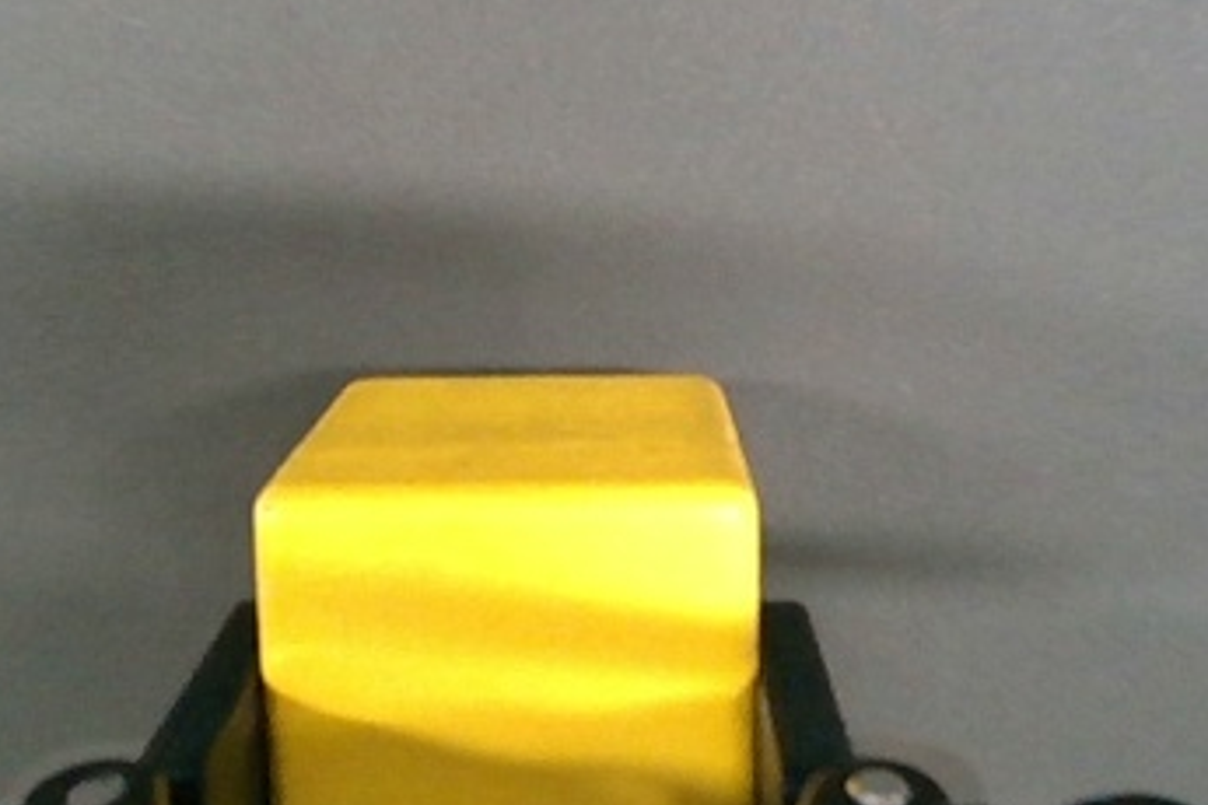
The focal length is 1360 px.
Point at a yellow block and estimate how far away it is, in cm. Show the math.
Location: (505, 558)
Opposite edges: (266, 667), (756, 659)
Apparent span = sqrt((756 - 266)**2 + (667 - 659)**2) = 490 px
Physical span ~ 4.9 cm
Depth = focal length * physical span / apparent span = 1360 * 4.9 / 490 = 13.6 cm
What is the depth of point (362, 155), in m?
0.194
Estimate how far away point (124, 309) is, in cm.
19.7
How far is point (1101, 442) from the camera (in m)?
0.201
